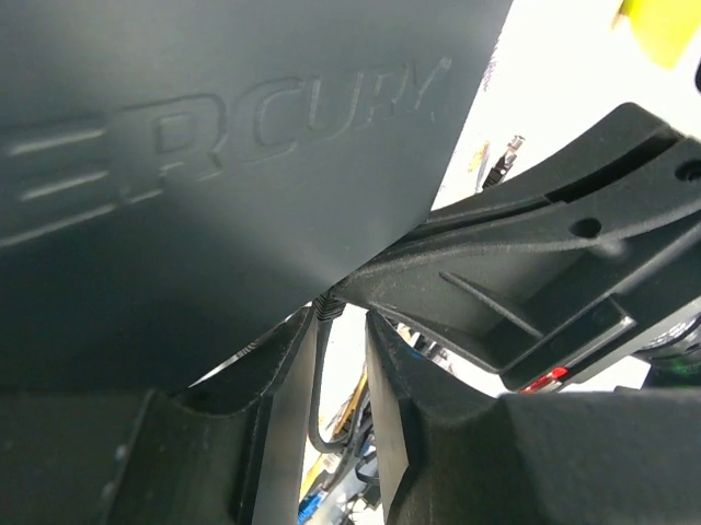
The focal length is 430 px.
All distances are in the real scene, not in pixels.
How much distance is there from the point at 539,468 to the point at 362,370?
263 millimetres

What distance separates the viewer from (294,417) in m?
0.089

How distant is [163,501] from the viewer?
0.110ft

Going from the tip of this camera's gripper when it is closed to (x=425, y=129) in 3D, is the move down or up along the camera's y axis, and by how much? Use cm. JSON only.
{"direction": "up", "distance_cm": 5.3}

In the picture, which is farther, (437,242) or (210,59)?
(437,242)

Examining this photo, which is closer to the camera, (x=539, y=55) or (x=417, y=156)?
(x=417, y=156)

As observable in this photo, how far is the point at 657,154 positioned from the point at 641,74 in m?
0.447

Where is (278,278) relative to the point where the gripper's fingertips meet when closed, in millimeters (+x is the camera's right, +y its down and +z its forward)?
(-13, -15, -54)

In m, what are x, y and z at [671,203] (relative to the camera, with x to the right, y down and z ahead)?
(0.095, -0.018, 0.123)

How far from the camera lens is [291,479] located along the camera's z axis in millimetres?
86

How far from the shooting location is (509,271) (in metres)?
0.149

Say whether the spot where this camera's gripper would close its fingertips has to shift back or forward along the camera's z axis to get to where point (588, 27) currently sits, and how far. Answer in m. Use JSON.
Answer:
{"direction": "forward", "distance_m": 0.140}

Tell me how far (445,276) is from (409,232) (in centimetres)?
1.9

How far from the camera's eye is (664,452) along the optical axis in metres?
0.031

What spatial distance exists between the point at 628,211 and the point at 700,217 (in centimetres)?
2.0

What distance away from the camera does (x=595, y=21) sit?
294 millimetres

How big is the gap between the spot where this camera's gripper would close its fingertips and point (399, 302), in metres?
0.022

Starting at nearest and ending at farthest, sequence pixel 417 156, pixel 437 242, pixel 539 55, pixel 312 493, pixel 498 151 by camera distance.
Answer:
1. pixel 417 156
2. pixel 437 242
3. pixel 539 55
4. pixel 498 151
5. pixel 312 493

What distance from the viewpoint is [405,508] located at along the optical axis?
6.9cm

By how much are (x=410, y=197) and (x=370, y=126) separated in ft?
0.144

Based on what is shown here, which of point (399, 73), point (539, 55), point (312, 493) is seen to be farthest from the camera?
point (312, 493)

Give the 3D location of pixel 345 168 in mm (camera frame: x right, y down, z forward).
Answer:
(1, -20, 89)

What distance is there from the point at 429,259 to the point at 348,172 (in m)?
0.056

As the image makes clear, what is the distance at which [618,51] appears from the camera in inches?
17.55

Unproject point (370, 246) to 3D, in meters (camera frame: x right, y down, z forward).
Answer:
(0.009, -0.006, 0.128)

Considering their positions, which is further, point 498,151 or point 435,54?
point 498,151

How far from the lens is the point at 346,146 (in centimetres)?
8.4
